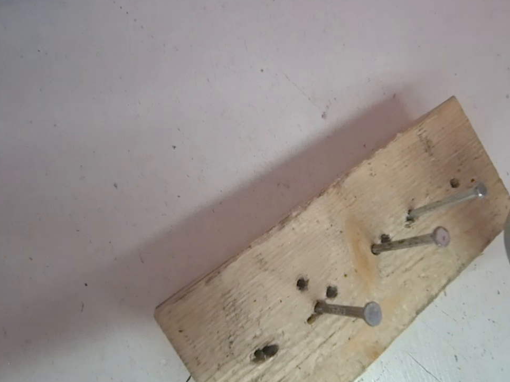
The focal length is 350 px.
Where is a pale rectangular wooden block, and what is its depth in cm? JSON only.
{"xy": [243, 309], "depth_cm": 15.7}
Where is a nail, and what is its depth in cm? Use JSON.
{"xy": [437, 239], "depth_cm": 16.6}
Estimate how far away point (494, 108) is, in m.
0.27
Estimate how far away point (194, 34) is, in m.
0.20
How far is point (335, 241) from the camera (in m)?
0.17
